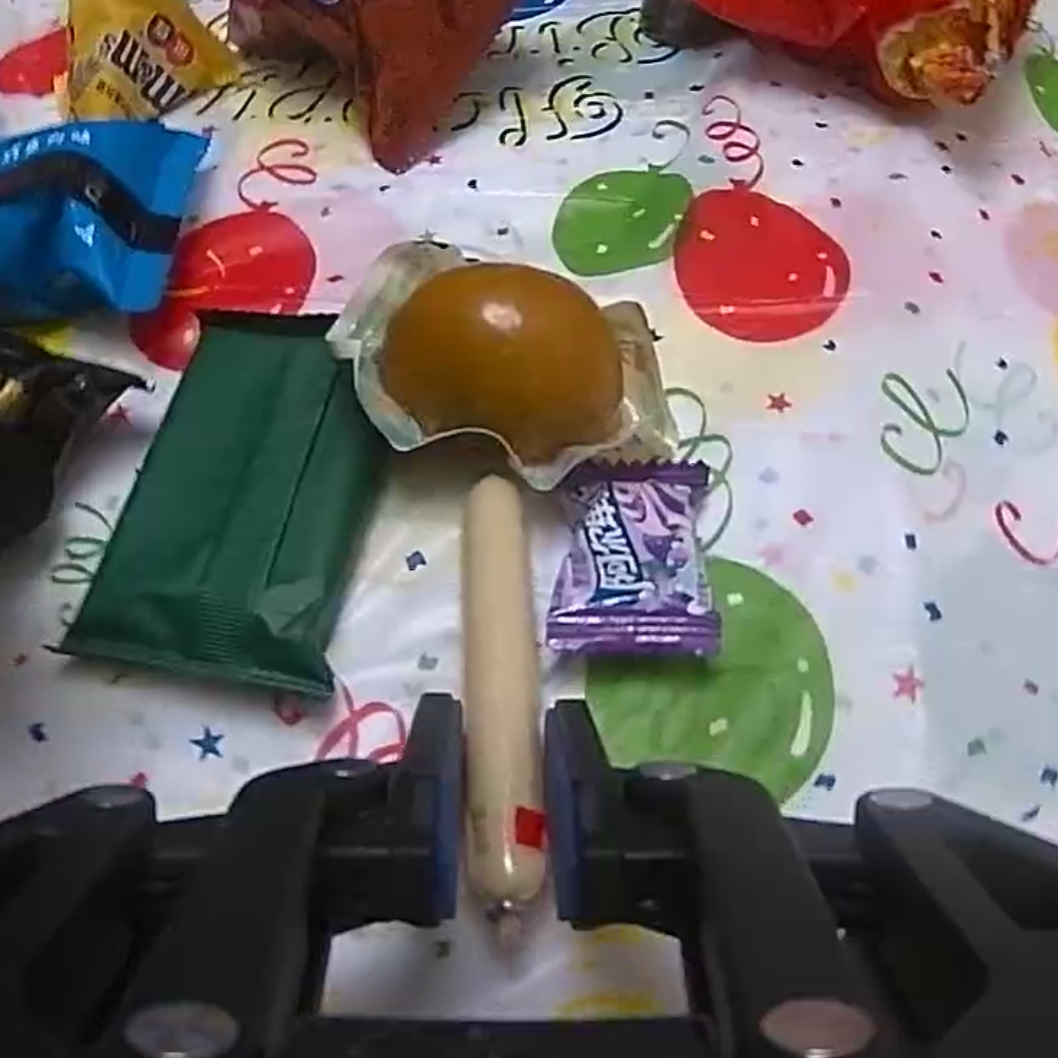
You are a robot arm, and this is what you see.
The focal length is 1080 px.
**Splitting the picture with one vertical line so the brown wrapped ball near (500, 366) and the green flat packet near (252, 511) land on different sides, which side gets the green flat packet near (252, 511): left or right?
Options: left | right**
left

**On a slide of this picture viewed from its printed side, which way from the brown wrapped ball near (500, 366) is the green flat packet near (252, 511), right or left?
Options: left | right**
left

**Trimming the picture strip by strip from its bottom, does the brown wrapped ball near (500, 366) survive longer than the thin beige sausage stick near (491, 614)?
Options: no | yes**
yes

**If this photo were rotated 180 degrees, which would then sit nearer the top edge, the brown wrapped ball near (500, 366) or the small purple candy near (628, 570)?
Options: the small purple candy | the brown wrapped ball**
the small purple candy

